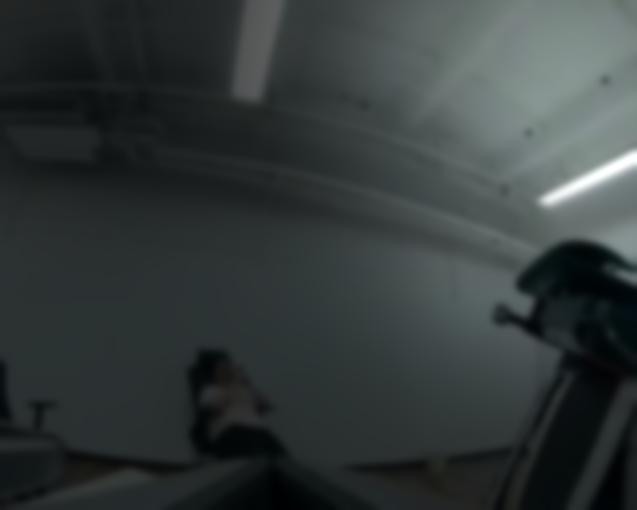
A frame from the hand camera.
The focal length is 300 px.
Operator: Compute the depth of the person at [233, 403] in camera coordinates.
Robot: 2.06 m
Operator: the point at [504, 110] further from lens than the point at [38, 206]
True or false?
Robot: true
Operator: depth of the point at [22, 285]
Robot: 1.98 m
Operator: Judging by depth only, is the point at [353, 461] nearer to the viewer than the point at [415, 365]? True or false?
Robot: true
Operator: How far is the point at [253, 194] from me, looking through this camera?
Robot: 3.10 m
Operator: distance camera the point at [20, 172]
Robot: 2.25 m
